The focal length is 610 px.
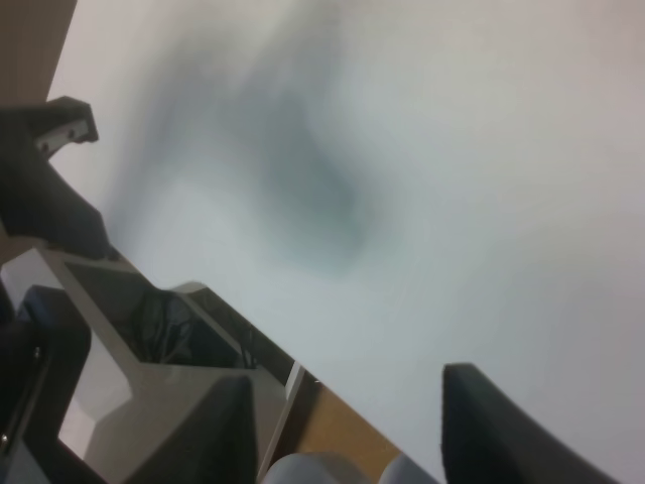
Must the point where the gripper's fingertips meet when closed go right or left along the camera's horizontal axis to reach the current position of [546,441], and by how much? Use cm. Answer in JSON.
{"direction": "right", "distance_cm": 2.9}

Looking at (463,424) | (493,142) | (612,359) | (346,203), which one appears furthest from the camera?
(346,203)

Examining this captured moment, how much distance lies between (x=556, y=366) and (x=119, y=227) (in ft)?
1.179

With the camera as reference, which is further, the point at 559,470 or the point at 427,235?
the point at 427,235

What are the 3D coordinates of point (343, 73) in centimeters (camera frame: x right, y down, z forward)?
(0.9, -8.7, 31.5)

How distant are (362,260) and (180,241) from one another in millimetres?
166

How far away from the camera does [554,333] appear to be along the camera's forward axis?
0.713 feet

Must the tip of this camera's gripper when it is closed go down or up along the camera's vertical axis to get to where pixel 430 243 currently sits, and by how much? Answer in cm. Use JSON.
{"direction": "up", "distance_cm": 3.0}

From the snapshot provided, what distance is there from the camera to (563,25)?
0.751 ft

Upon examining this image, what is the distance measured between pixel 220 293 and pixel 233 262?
2.2 centimetres

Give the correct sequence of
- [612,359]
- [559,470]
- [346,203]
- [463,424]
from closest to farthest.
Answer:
[559,470]
[463,424]
[612,359]
[346,203]

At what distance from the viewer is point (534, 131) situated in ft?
0.759

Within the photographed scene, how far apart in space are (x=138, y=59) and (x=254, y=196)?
0.711 feet

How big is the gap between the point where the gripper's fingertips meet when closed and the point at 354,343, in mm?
166

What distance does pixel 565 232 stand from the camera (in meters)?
0.219

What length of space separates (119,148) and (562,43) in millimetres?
370

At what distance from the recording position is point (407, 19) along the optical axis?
0.943 ft

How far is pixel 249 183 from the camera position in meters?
0.363

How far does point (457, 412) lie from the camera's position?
4.25 inches

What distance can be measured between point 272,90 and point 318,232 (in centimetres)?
10.0

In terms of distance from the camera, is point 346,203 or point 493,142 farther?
point 346,203

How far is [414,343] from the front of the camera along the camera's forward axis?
0.852ft

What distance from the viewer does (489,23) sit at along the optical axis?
0.253 metres

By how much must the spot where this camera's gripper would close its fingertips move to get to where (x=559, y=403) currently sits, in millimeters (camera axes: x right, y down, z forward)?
(78, 25, 92)

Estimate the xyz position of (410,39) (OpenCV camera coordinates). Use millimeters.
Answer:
(39, -93, 284)

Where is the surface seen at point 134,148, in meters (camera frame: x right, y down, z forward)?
(-0.147, -0.073, 0.478)

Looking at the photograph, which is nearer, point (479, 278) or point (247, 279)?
point (479, 278)
